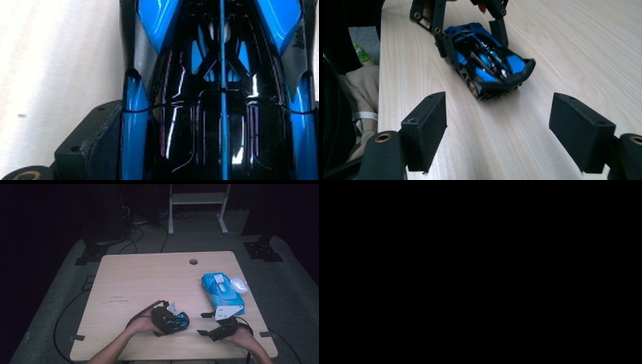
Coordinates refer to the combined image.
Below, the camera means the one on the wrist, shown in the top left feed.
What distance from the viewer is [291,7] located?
0.081 m

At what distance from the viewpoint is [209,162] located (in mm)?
70

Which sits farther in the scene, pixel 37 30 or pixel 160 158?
pixel 37 30

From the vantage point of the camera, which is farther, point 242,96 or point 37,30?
point 37,30

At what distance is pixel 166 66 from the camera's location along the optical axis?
3.17 inches

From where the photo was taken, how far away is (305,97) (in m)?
0.077

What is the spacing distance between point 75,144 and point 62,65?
0.242 feet

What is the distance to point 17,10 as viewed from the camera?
0.139 m

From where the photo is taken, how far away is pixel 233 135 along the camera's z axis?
71mm

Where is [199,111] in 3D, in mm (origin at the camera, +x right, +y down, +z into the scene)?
(11, 6, 74)

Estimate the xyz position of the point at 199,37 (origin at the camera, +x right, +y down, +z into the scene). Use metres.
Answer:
(0.012, -0.015, 0.081)

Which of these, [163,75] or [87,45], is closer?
[163,75]

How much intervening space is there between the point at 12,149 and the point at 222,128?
95 millimetres

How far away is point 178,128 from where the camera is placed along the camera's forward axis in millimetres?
75

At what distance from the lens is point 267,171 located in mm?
70

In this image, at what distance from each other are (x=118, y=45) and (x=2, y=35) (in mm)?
53

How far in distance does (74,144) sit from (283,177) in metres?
0.054

